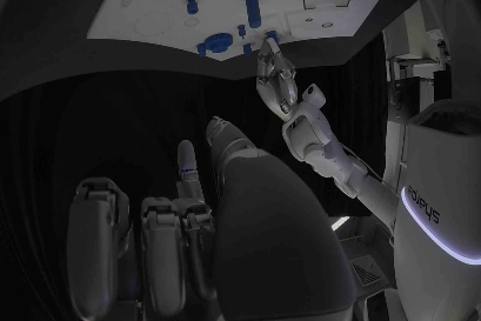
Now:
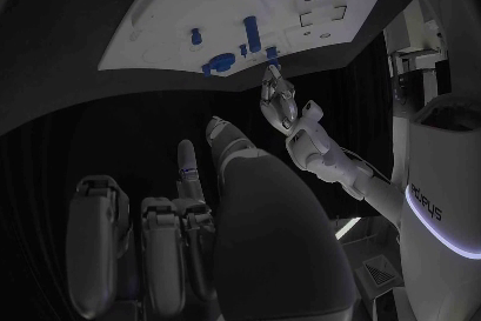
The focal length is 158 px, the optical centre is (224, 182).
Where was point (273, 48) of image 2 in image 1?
[273, 32]
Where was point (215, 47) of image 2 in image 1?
[212, 24]
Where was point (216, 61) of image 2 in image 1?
[213, 41]
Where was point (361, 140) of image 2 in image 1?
[354, 140]
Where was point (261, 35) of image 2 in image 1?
[262, 15]
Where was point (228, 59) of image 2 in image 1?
[225, 39]
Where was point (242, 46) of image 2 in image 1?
[241, 26]
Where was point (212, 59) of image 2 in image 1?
[208, 38]
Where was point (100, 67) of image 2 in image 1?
[89, 35]
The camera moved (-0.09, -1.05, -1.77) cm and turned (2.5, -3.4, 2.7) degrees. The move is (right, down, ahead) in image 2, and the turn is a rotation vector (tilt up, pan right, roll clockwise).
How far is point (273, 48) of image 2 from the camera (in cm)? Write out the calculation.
In image 1: (273, 32)
Lens distortion: too large to triangulate
Depth ≈ 28.9 cm
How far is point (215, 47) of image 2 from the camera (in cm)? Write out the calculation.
In image 1: (212, 24)
Lens distortion: too large to triangulate
Depth ≈ 26.1 cm
